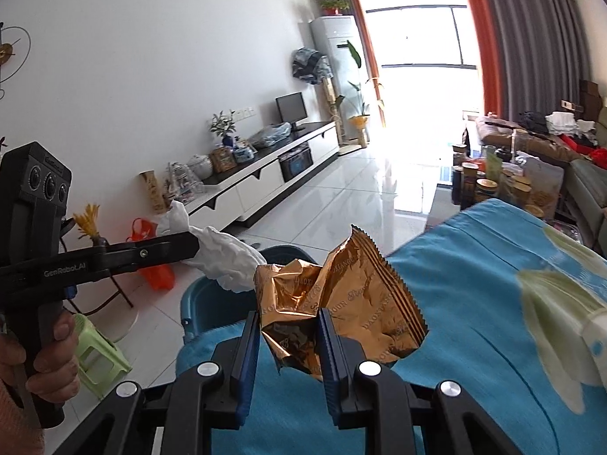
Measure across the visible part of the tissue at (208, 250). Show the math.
Real size ≈ 2.8 cm
Edges: (197, 268), (220, 232)
Apparent size = sqrt((220 - 197)^2 + (268 - 232)^2) = 43 px
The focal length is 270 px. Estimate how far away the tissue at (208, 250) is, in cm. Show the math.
Distance from the camera = focal length * real size / apparent size = 270 * 2.8 / 43 = 17.6 cm
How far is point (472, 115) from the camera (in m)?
2.592
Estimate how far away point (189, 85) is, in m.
1.627
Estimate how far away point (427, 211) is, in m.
1.678
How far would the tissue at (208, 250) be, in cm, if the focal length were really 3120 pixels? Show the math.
Distance from the camera = focal length * real size / apparent size = 3120 * 2.8 / 43 = 203.2 cm
